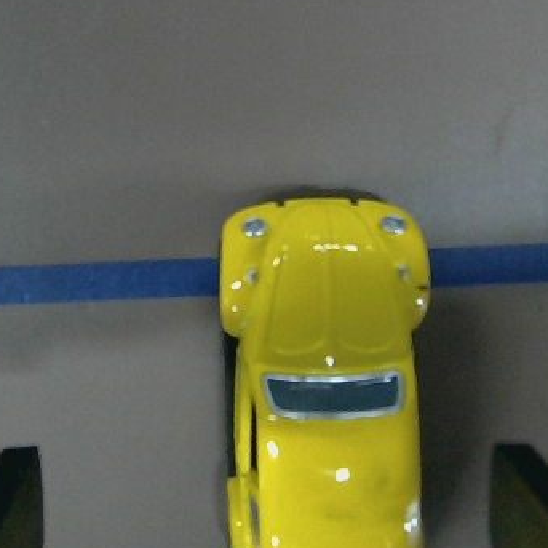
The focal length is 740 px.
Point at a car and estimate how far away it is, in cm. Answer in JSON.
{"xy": [326, 275], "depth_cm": 16.3}
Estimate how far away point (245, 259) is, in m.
0.17
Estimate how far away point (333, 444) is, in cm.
15.8
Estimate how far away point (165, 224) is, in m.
0.19
